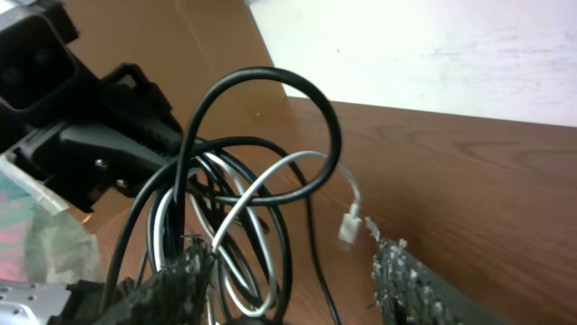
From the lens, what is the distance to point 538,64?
1.595ft

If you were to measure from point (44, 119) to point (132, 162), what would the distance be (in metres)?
0.06

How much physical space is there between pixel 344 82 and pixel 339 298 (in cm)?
62.6

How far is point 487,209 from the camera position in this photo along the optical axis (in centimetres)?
44.1

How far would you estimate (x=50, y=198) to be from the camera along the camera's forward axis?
80.8 cm

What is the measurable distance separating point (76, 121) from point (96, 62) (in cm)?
77.1

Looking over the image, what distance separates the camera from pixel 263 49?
3.482ft

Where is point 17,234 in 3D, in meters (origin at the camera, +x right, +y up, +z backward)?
(-0.730, -0.200, -0.789)

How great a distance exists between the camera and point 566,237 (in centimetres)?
36.9

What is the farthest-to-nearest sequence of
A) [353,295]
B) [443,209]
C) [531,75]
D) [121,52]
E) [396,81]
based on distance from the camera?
[121,52] > [396,81] > [531,75] > [443,209] > [353,295]

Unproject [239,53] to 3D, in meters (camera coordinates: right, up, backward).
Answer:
(-0.161, 0.373, -1.017)

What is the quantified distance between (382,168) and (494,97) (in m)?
0.25

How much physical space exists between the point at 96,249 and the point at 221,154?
2.815ft

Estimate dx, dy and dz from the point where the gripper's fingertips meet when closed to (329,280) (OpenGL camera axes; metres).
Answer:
(0.068, -0.150, -0.358)

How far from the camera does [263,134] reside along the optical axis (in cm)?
96.0

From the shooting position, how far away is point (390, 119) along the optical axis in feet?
2.43

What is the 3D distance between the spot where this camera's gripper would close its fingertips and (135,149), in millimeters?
124

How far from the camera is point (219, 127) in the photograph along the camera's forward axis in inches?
41.11

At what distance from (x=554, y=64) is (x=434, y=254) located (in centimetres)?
37.0

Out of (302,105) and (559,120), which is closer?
(559,120)

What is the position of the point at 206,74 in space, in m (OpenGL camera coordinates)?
(-0.263, 0.288, -0.974)

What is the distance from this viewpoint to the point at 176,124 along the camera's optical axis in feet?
0.82

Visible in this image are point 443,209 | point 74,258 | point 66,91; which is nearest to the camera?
point 66,91

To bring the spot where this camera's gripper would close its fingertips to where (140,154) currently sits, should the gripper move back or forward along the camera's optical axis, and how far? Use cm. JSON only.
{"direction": "forward", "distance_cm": 7.5}

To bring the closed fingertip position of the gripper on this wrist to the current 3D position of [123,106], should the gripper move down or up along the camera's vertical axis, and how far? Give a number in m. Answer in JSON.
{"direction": "up", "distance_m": 0.071}

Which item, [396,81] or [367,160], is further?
[396,81]

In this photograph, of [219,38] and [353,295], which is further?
[219,38]
